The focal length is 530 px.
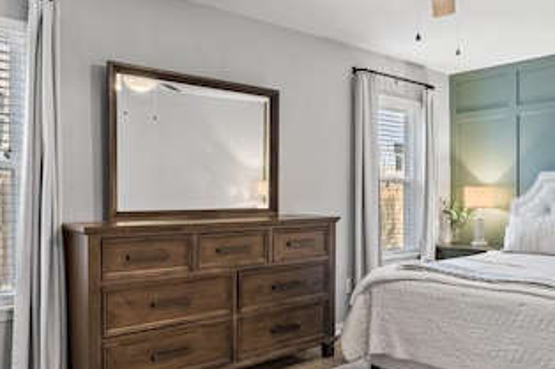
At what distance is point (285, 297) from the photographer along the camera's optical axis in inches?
147

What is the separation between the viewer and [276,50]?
4.38 meters

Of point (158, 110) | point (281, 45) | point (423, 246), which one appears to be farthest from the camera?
point (423, 246)

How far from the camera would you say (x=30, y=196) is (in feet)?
10.6

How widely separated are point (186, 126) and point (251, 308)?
1320 millimetres

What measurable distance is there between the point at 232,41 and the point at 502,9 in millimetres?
2020

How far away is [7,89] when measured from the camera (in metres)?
3.33

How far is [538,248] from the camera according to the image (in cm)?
407

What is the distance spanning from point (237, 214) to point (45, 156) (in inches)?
51.9

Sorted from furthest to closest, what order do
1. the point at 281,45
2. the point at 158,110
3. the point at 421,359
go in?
1. the point at 281,45
2. the point at 158,110
3. the point at 421,359

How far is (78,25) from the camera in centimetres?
352

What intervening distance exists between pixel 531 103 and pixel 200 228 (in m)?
3.50

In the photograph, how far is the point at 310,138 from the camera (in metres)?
4.56

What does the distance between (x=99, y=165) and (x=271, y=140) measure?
1.26 metres

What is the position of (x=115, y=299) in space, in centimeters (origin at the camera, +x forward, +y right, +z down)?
(309, -84, 63)

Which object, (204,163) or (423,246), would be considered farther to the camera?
(423,246)

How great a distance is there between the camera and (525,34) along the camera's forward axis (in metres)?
4.21

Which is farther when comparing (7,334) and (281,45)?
(281,45)

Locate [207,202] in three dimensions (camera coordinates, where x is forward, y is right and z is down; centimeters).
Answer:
(394, -46, 13)

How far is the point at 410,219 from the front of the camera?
210 inches

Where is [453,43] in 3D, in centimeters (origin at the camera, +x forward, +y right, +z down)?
(462, 159, -128)

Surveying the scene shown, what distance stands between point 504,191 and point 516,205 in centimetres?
36
